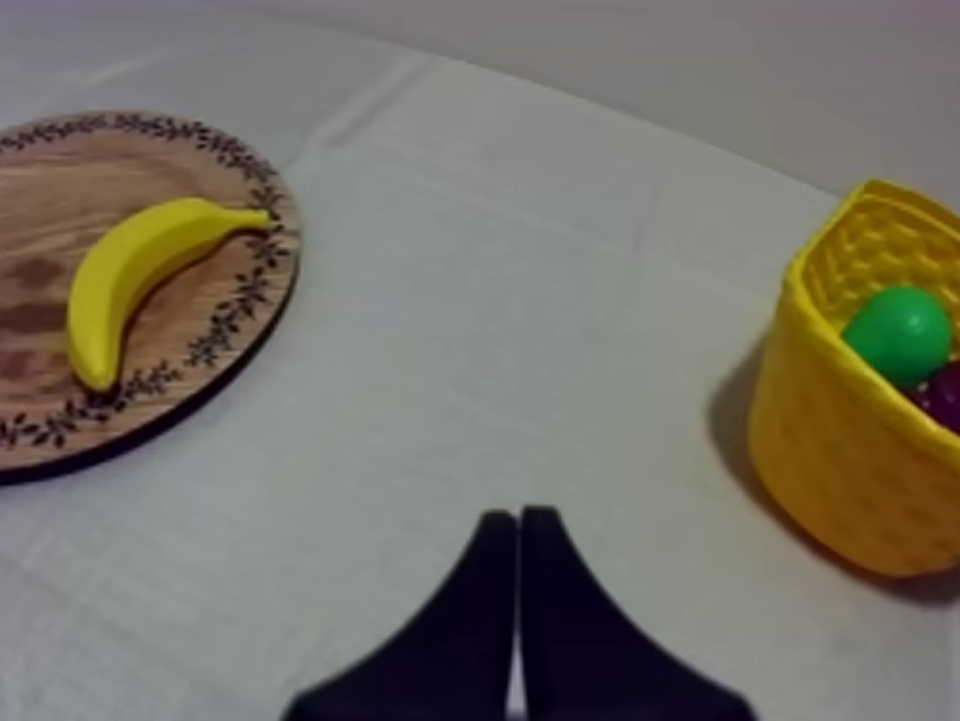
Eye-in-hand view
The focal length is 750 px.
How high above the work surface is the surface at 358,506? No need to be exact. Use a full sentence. The surface at 358,506 is 0 inches above the work surface.
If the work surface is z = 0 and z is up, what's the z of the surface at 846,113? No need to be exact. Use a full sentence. The surface at 846,113 is 3 inches above the work surface.
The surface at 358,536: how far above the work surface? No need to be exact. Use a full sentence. Measured up from the work surface, the surface at 358,536 is at 0 inches.
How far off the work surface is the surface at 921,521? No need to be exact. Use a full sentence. Relative to the work surface, the height of the surface at 921,521 is 2 inches.
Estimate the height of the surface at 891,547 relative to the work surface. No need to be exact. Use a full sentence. The surface at 891,547 is 1 inch above the work surface.
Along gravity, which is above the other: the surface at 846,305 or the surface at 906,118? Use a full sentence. Of the surface at 846,305 and the surface at 906,118, the surface at 906,118 is higher.
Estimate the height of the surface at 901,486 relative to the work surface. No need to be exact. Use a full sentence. Measured up from the work surface, the surface at 901,486 is at 3 inches.
